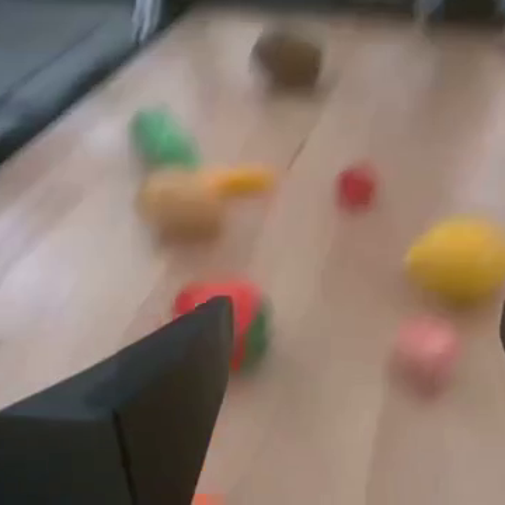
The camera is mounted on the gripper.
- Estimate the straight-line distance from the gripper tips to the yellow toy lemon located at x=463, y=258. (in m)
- ~0.137m.
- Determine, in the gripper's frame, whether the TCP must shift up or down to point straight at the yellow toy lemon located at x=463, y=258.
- Down.
